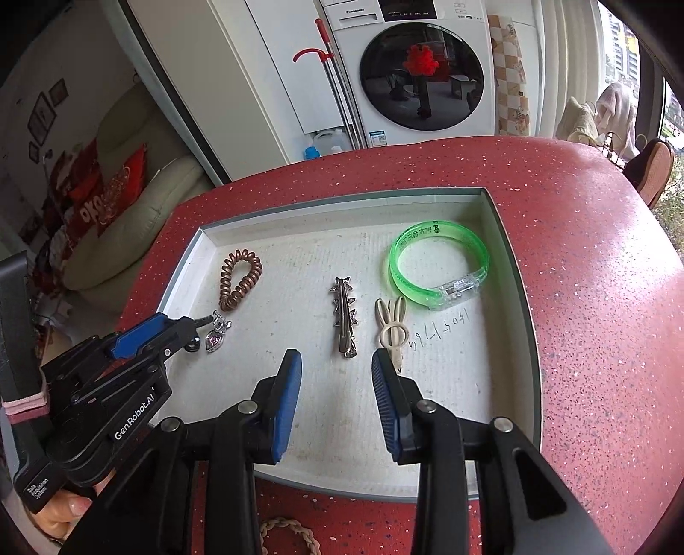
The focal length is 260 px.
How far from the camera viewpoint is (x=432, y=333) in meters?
0.161

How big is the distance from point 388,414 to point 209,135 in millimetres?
1017

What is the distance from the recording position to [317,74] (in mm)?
782

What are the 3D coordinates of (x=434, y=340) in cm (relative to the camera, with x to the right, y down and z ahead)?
(6.4, 3.1, 15.8)

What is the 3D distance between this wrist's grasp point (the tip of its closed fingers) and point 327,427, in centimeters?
5.2

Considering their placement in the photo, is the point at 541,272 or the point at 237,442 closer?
the point at 237,442

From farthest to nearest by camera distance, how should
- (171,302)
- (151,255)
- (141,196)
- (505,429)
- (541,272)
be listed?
(141,196)
(151,255)
(171,302)
(541,272)
(505,429)

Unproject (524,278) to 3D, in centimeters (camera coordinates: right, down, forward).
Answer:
(14.5, -1.0, 16.3)

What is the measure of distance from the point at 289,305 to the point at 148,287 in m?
0.249

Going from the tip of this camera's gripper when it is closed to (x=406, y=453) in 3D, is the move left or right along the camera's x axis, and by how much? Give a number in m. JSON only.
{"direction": "right", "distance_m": 0.020}

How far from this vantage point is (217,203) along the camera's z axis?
363 millimetres

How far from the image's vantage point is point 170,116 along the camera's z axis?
0.666 metres

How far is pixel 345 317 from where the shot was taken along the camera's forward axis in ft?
0.584

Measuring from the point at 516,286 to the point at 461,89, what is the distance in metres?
1.060

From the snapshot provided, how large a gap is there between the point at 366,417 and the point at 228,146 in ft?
3.190

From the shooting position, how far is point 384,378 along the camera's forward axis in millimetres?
97

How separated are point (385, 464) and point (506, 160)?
0.331 meters

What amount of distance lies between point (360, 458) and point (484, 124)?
1238mm

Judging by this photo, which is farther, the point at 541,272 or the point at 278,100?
the point at 278,100

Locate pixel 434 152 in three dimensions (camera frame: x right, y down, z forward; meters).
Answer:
(0.124, -0.173, 0.278)

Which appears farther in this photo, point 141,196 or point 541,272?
point 141,196

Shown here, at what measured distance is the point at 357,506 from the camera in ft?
0.387

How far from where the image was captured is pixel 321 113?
944mm

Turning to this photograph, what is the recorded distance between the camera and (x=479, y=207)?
18.5 cm

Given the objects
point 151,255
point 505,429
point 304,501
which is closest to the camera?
point 505,429

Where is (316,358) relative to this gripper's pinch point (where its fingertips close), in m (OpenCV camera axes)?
(-0.014, 0.009, 0.047)

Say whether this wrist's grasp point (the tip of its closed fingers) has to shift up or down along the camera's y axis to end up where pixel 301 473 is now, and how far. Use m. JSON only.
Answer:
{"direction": "down", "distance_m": 0.078}
